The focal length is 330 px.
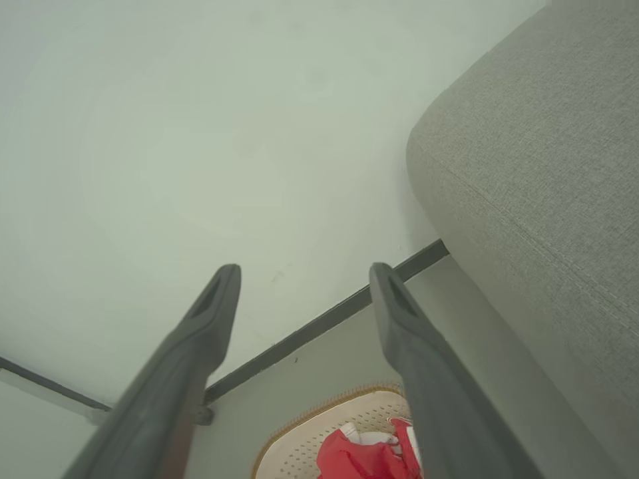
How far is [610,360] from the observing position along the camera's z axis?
0.18 metres

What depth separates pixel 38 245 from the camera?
1.956 feet

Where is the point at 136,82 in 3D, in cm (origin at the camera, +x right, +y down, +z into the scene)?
(-26.3, -22.5, 47.6)

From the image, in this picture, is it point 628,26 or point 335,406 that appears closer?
point 628,26

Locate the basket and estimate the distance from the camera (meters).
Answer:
[317, 426], 0.480 meters

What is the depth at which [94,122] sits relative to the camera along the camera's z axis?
0.50 m

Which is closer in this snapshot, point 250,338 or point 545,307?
point 545,307

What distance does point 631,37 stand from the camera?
24.2cm

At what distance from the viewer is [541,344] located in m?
0.26

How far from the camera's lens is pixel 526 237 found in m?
0.24

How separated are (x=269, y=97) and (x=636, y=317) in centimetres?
48.9

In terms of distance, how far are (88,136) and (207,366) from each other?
0.57 m

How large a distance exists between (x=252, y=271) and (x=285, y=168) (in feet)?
0.76

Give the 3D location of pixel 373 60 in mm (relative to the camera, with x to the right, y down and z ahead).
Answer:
(78, -258, 485)

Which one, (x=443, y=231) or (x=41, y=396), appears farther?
(x=41, y=396)

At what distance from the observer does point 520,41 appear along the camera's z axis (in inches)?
14.52

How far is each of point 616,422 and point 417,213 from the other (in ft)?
1.56

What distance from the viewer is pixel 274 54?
472mm
